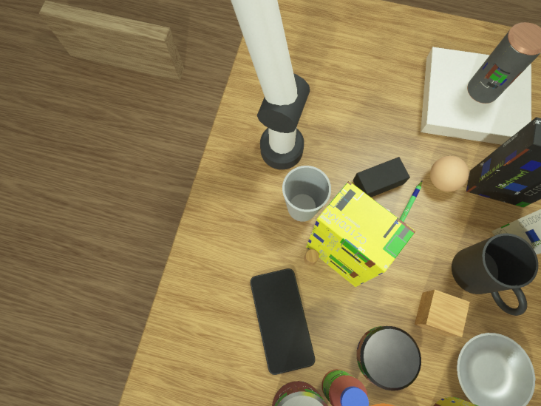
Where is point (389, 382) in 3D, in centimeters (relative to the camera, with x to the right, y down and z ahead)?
(16.3, 24.5, 55.2)

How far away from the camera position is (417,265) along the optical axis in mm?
633

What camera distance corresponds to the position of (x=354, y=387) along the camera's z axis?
46.5 cm

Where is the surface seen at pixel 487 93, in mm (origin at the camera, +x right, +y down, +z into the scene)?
(346, -174, 651)

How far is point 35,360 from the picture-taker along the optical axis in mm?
1460

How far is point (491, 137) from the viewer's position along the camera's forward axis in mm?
677

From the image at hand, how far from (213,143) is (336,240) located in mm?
309

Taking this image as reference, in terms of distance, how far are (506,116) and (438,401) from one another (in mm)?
460

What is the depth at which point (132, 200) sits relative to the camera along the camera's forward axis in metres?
1.635

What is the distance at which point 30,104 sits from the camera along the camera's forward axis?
5.800 ft

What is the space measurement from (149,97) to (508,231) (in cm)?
154.4

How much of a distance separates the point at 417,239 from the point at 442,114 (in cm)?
21.1

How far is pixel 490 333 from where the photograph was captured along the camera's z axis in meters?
0.579

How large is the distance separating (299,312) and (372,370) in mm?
127

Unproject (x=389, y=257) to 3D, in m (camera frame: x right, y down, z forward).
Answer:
(0.134, 0.062, 0.461)

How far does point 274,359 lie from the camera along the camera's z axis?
587mm

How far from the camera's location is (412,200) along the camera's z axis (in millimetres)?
656
